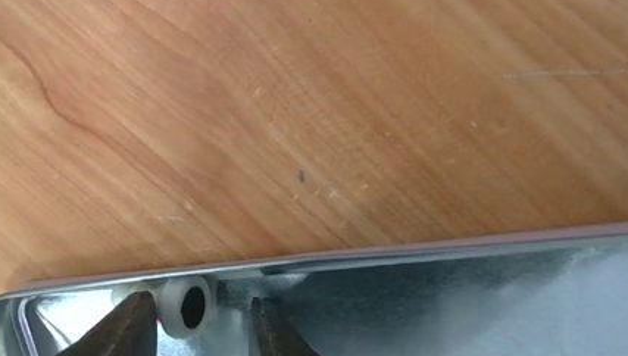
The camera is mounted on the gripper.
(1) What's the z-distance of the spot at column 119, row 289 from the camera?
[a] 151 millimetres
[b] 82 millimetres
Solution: [a]
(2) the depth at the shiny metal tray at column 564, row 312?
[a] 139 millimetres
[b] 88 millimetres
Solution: [a]
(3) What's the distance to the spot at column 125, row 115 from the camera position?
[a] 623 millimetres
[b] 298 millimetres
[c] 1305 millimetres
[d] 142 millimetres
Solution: [d]
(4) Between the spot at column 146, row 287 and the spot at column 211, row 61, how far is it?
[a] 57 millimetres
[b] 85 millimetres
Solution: [a]
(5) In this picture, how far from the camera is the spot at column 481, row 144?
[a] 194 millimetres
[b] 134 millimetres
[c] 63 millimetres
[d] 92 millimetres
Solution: [b]
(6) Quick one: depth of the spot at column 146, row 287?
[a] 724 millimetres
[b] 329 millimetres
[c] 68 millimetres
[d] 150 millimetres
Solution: [d]
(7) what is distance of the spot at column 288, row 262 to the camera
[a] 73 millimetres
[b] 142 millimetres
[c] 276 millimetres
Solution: [b]
